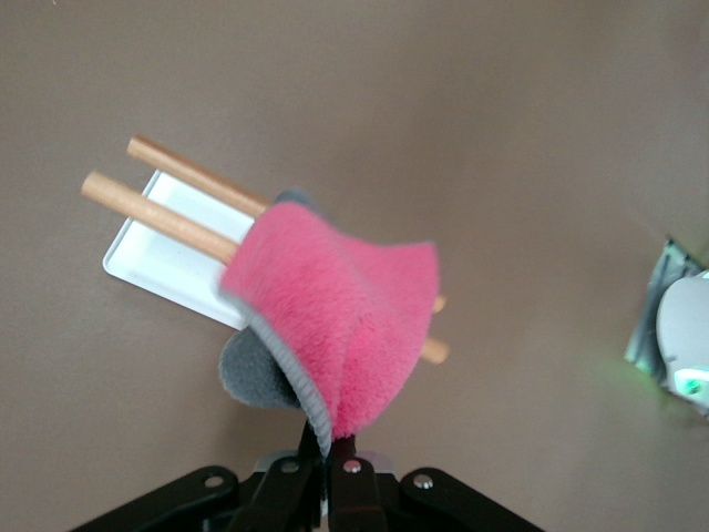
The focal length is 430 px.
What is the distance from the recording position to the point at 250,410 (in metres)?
0.360

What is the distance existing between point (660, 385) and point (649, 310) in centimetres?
9.4

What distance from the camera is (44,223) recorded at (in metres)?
0.325

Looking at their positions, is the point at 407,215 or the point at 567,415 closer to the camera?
the point at 407,215

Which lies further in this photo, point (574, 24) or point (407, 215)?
point (574, 24)

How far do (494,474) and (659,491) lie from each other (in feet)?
0.807

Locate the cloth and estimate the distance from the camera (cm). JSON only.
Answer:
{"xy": [343, 331], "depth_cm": 14.0}

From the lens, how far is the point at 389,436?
0.401 m

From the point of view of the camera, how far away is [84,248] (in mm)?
332

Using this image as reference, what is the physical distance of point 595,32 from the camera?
0.581m

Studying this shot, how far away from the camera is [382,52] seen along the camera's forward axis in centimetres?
45.4

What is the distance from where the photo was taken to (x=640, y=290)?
21.55 inches

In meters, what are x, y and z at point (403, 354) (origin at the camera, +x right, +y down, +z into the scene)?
(0.016, 0.030, 0.153)

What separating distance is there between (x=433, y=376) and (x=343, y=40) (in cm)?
35.3

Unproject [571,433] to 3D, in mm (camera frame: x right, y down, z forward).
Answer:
(239, 183, 478)

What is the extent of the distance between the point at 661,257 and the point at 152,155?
61.8 centimetres

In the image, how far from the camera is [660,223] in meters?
0.578

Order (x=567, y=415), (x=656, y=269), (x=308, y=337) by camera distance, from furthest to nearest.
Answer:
(x=656, y=269) > (x=567, y=415) > (x=308, y=337)
